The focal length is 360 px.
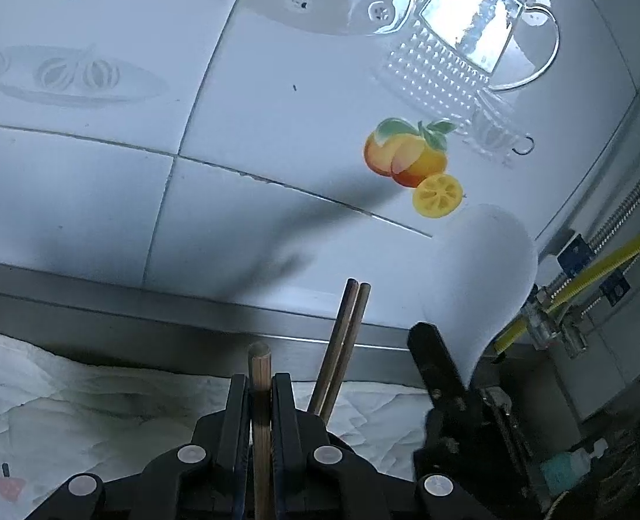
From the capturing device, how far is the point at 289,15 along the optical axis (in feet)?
0.476

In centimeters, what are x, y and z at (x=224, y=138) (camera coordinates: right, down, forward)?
(-4.9, -6.7, 18.3)

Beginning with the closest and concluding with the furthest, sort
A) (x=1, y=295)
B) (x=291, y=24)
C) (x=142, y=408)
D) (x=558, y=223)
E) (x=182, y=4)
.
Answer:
(x=182, y=4) < (x=291, y=24) < (x=1, y=295) < (x=142, y=408) < (x=558, y=223)

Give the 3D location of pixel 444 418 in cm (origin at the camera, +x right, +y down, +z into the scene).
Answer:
(5.5, 6.6, 13.7)

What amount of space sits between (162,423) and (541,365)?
619mm

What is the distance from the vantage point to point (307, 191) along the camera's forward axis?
22.2cm

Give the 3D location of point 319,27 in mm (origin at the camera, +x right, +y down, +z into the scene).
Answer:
(4, -116, 153)

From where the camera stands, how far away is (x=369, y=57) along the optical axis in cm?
17.1

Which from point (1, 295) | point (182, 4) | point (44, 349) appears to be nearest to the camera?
point (182, 4)

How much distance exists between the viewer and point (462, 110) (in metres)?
0.206

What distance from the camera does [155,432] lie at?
263 mm

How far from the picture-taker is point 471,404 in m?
0.154

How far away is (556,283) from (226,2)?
39.5 cm

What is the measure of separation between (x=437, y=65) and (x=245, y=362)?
0.260m

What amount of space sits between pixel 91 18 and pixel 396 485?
20.9 cm

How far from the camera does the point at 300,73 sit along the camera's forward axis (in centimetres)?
16.9

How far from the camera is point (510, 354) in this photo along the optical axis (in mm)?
468

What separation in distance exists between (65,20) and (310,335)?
278 mm

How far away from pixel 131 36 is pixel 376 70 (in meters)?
0.126

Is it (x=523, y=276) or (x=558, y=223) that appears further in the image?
(x=558, y=223)

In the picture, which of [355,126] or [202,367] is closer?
[355,126]

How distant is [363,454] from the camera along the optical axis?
0.356 meters
